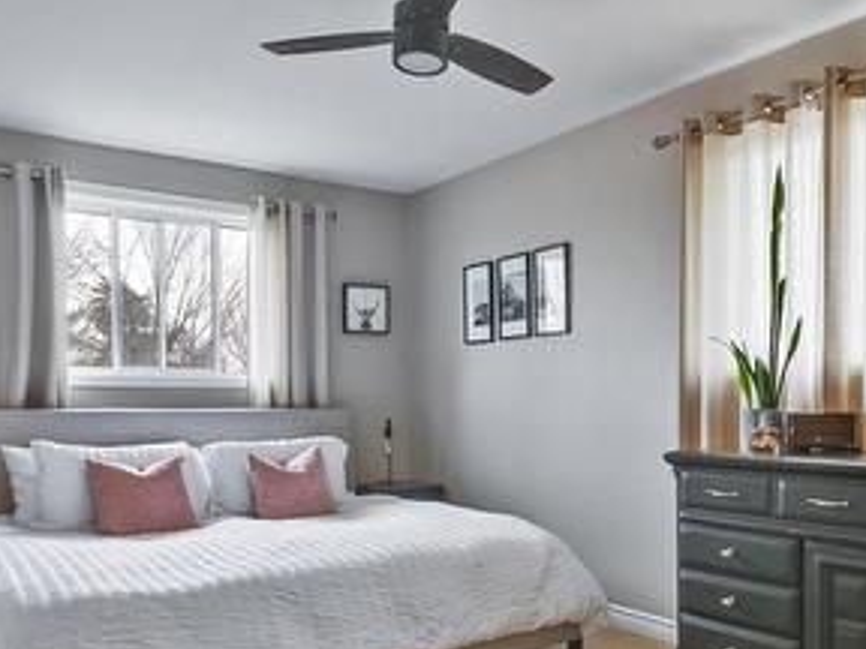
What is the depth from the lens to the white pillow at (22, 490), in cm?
410.9
